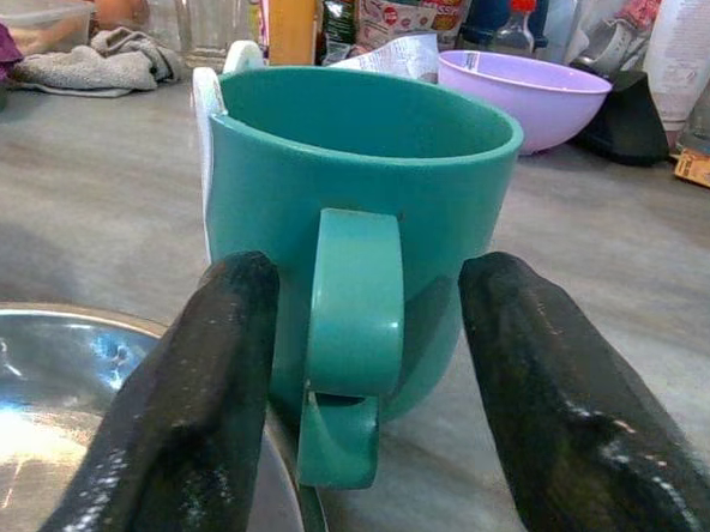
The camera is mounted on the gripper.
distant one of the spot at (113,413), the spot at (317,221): The spot at (317,221).
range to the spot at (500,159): 4.5 inches.
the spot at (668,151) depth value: 15.9 inches.
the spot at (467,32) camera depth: 18.8 inches.
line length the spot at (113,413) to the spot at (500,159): 3.7 inches.
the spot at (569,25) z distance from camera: 17.8 inches.
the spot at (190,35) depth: 21.4 inches.
